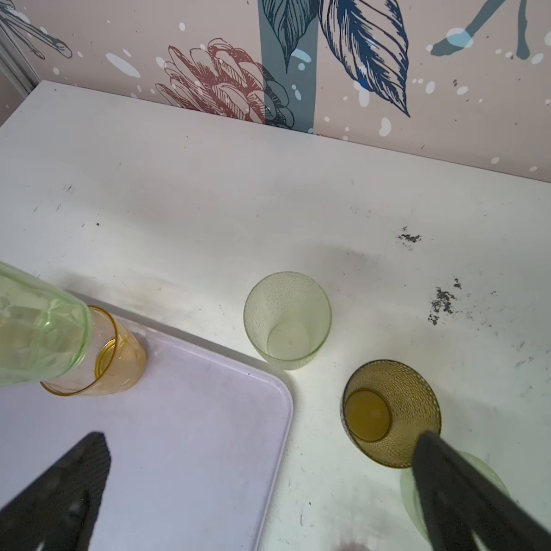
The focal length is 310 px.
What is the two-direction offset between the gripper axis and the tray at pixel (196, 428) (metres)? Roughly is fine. left by 0.07, down by 0.22
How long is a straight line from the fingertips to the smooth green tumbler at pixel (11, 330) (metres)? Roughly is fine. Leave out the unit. 0.15
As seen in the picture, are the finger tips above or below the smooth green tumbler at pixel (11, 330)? below
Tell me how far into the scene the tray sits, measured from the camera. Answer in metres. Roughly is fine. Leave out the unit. 0.35
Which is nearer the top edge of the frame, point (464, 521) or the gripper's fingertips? the gripper's fingertips
